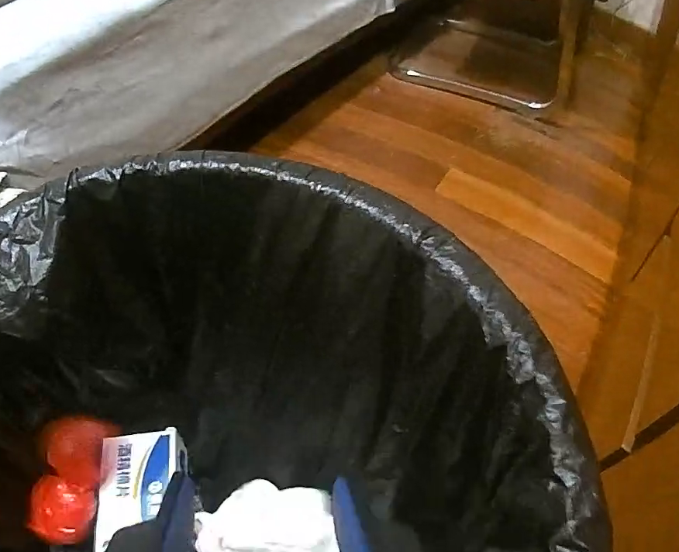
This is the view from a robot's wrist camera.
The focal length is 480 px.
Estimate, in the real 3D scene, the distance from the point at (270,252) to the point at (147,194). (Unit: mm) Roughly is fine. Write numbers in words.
sixty-nine millimetres
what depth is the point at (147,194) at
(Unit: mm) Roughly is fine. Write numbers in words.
two hundred twenty-five millimetres
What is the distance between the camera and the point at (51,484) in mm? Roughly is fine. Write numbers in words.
two hundred forty millimetres
